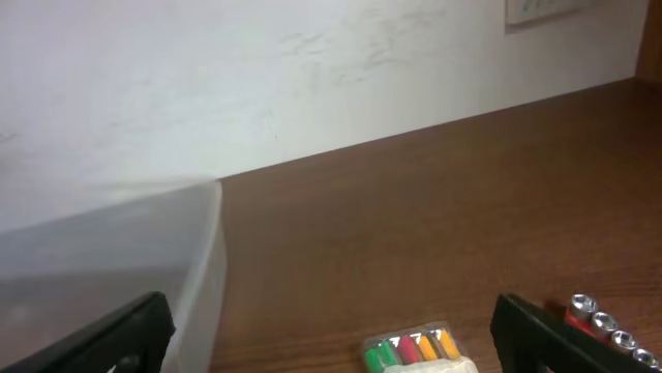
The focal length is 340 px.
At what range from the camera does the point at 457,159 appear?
50.1 cm

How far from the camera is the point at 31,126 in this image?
57.6cm

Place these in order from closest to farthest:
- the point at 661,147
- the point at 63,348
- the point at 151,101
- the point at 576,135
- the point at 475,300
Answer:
1. the point at 63,348
2. the point at 475,300
3. the point at 661,147
4. the point at 576,135
5. the point at 151,101

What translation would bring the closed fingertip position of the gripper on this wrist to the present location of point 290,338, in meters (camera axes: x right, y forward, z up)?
(-0.033, 0.201, -0.100)

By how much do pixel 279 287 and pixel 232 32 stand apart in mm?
403

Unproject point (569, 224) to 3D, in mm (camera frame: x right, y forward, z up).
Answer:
(244, 336, -39)

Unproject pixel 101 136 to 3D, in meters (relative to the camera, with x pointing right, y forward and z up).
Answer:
(-0.403, 0.592, 0.087)

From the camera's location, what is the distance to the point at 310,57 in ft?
1.819

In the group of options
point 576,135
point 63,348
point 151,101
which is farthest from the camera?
point 151,101

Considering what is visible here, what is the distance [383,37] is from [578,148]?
329 mm

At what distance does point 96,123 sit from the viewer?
582mm

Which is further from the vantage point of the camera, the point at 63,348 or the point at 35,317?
the point at 35,317

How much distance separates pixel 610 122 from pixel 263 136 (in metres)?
0.550

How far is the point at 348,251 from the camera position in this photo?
380 millimetres

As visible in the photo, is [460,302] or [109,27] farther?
[109,27]

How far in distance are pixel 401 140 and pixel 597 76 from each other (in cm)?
37.6

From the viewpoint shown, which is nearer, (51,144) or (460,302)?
(460,302)

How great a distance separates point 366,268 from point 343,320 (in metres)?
0.065

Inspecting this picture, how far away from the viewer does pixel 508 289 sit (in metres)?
0.286

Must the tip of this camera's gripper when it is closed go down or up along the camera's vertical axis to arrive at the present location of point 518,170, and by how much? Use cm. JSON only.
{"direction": "up", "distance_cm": 5.4}

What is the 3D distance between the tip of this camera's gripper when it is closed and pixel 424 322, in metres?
0.216

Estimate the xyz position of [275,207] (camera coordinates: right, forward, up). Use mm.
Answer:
(-78, 503, -34)

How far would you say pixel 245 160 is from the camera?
2.086 feet

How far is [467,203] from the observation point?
1.322 ft

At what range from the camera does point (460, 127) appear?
59.5 centimetres

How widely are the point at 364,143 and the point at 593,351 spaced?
1.911ft

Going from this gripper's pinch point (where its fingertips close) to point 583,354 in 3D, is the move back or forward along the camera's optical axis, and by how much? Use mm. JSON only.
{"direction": "back", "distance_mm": 34}
